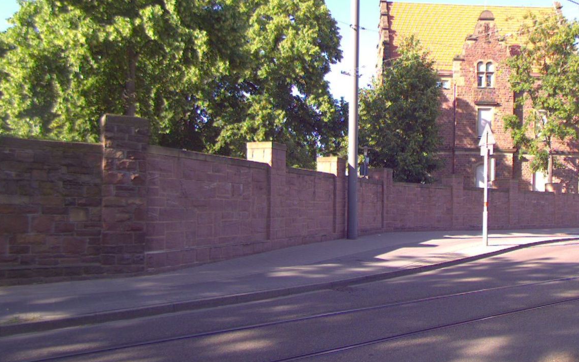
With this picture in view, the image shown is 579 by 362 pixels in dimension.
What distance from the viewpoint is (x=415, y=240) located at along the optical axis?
52.4ft

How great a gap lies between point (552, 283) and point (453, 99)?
3570 cm

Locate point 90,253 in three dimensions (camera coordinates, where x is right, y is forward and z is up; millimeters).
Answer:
(-3408, 9191, -1233)

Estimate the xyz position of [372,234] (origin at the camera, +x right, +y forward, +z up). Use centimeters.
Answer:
(297, 1751, -184)

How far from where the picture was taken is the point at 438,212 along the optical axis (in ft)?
75.3

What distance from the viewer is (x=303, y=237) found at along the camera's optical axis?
14.7 metres

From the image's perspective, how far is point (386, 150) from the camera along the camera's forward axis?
84.6 ft

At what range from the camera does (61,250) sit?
29.5 ft

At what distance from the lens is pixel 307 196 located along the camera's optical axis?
15234mm

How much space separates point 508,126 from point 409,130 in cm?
1659

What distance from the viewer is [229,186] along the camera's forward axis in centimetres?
1181

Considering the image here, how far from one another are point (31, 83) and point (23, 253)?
28.6ft

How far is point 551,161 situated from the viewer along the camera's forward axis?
37.8m

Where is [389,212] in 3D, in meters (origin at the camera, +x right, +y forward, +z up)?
(4.37, 21.28, -1.33)

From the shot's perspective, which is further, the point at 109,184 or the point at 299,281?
the point at 109,184

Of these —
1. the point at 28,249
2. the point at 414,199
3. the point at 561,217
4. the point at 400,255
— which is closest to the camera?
the point at 28,249

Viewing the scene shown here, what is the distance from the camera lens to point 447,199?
77.0 ft

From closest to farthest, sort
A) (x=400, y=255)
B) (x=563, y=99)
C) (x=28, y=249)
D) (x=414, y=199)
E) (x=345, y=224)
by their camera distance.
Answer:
(x=28, y=249), (x=400, y=255), (x=345, y=224), (x=414, y=199), (x=563, y=99)

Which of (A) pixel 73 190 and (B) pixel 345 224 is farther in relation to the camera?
(B) pixel 345 224

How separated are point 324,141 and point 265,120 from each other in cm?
418

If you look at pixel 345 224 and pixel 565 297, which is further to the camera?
pixel 345 224

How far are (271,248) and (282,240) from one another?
1018 mm

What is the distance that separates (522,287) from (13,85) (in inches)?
592
